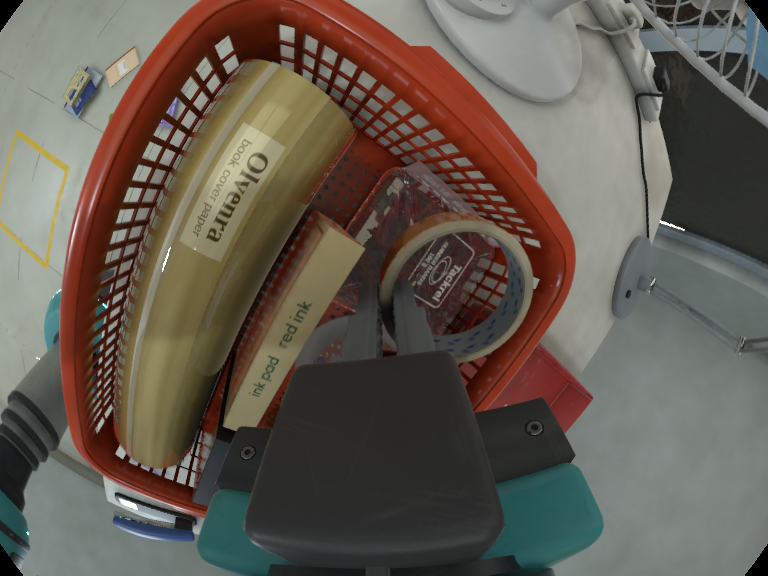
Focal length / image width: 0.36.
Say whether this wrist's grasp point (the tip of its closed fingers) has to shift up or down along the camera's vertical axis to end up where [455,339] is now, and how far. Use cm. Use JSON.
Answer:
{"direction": "down", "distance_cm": 3.1}

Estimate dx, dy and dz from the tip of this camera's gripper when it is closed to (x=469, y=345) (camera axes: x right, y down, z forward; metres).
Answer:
(0.053, 0.033, 0.000)

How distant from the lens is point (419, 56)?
0.282ft

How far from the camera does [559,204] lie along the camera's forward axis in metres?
0.257

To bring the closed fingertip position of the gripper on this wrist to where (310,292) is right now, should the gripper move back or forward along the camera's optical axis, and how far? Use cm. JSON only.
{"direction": "back", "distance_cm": 5.3}

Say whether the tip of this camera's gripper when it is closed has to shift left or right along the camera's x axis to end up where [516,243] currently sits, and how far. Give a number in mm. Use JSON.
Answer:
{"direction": "right", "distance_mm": 68}

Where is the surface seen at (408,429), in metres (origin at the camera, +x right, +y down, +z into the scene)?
(0.003, 0.019, 0.034)

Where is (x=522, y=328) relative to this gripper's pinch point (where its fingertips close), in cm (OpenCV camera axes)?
(9.7, 2.6, 1.1)

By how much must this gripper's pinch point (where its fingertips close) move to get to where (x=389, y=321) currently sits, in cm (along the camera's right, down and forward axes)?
(0.1, 1.5, -1.7)

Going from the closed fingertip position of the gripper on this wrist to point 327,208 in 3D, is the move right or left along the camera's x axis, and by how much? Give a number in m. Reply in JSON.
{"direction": "left", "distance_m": 0.041}

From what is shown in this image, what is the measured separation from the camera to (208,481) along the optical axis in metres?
0.129

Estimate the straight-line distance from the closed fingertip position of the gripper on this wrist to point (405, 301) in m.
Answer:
0.034

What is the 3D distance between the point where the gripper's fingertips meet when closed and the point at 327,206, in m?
0.073

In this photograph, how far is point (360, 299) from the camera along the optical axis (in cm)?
14.7

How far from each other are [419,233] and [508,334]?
3.32 inches

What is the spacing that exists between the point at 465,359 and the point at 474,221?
8.5 cm

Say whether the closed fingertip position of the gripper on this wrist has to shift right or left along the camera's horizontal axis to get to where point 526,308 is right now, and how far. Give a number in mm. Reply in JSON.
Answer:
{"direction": "right", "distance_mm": 83}

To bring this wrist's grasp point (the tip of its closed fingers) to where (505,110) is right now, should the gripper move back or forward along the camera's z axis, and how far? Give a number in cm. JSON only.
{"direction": "forward", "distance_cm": 3.0}

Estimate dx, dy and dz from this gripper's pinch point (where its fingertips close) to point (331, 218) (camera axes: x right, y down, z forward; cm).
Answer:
(-3.9, -5.2, 2.2)

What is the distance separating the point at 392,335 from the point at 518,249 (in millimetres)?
84
